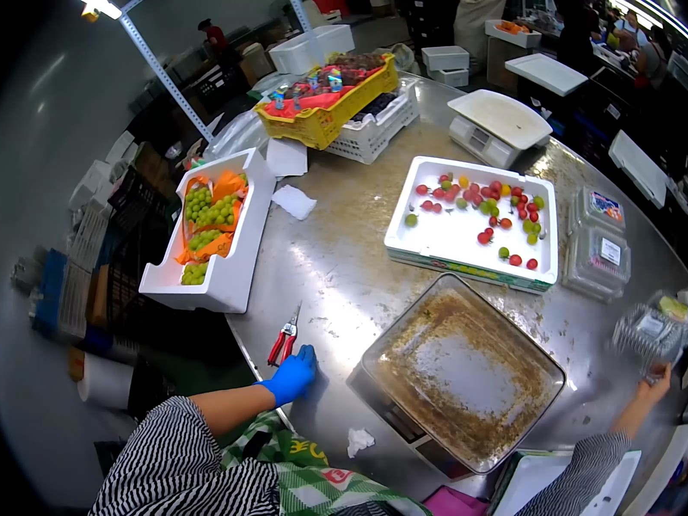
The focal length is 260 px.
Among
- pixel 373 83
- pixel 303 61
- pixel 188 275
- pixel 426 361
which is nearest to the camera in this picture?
pixel 426 361

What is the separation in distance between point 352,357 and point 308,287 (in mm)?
215

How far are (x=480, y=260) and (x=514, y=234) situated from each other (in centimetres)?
13.9

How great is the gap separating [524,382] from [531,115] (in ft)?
2.54

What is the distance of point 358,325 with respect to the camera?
59.2 cm

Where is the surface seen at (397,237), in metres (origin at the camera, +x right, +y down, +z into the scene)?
(0.121, -0.047, 0.587)

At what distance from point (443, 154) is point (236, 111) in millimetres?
1234

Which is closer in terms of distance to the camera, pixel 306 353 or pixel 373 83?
pixel 306 353

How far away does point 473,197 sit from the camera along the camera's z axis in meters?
0.62

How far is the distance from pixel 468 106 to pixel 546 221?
429 mm

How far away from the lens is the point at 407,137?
85.8cm

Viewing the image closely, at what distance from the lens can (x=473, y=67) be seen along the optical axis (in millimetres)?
2219

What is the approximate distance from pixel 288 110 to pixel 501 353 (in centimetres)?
85.0

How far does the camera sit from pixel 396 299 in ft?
1.94

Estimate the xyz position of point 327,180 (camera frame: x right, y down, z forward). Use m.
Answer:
(-0.057, -0.257, 0.854)

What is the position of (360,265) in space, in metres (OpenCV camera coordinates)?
(0.042, 0.019, 0.667)

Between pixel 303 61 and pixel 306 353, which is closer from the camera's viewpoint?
pixel 306 353

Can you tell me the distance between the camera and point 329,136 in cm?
75.1

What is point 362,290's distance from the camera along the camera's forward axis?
24.92 inches

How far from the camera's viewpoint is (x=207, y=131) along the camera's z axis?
1.15m

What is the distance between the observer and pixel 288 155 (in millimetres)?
866

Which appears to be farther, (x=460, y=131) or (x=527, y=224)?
(x=460, y=131)

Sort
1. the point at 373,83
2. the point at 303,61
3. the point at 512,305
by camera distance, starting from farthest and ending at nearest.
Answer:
the point at 303,61, the point at 373,83, the point at 512,305
